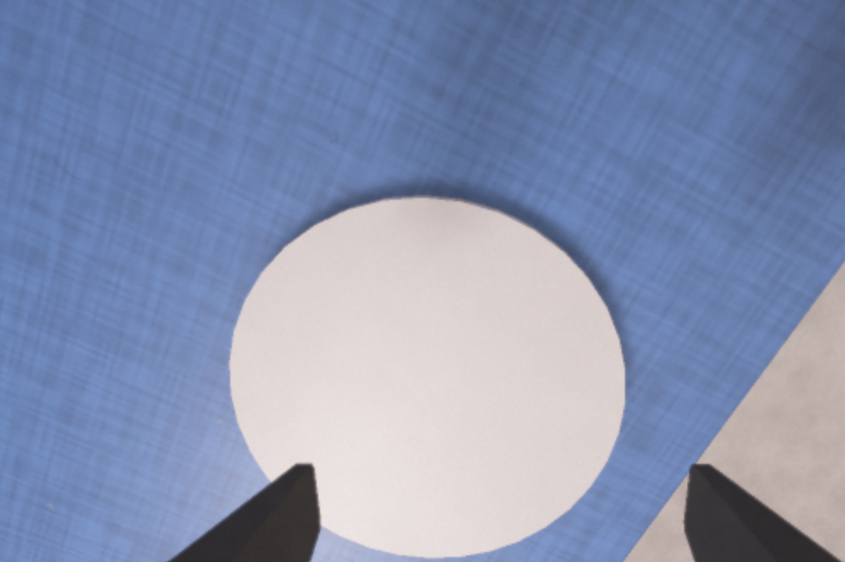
Work out how much the end effector should move sideways and vertically to point at the surface at <708, 114>.
Answer:
Right 44 millimetres and up 60 millimetres.
In the wrist camera's image, what's the vertical gap between the surface at <544, 26> and the gripper's pointing direction?
Answer:
Up 77 millimetres.
In which lateral direction, left or right, does the coaster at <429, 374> sit relative to the gripper?
Answer:
Left.
teleop check: sideways distance from claw to the surface at <544, 26>?
Answer:
Right 8 millimetres.
How far does the TCP still need to travel forward to reach the level of the coaster?
Answer:
51 millimetres.
